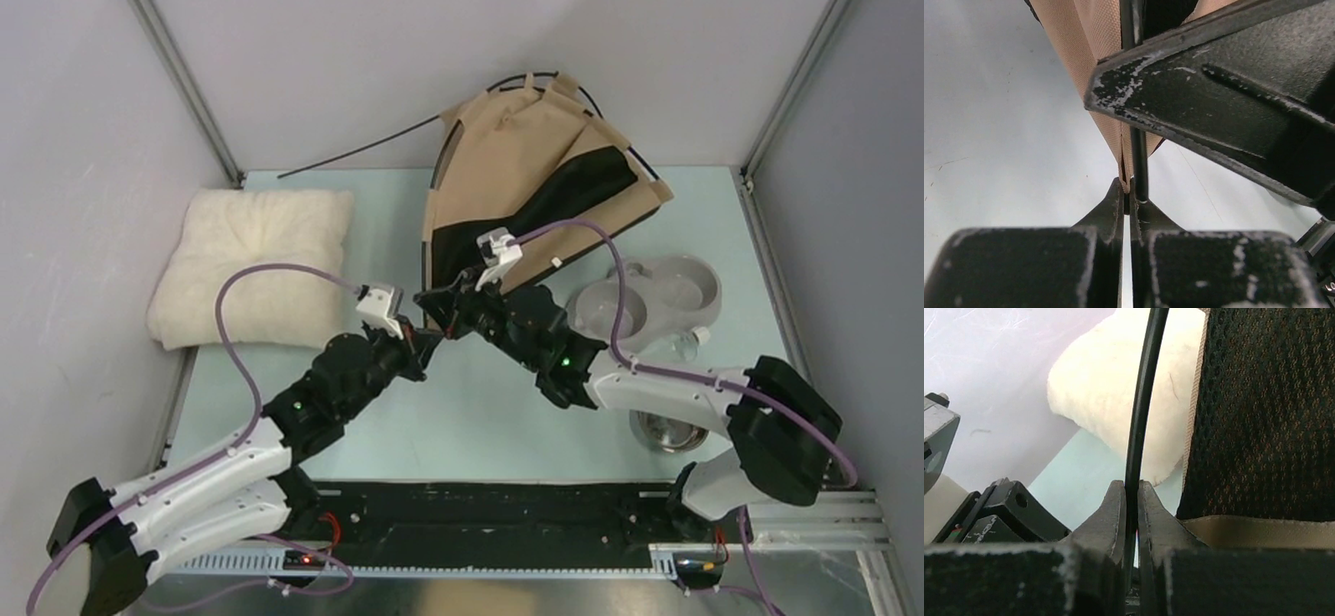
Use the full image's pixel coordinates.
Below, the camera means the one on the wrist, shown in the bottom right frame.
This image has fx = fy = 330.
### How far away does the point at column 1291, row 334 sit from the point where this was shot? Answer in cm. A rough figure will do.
12 centimeters.

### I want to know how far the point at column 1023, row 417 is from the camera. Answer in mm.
644 millimeters.

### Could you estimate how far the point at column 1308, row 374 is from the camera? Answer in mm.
123 millimeters.

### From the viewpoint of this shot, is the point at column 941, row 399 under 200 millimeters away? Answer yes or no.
Yes.

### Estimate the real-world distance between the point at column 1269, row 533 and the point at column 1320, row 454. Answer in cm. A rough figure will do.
4 centimeters.

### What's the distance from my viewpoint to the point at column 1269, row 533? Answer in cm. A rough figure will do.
14 centimeters.

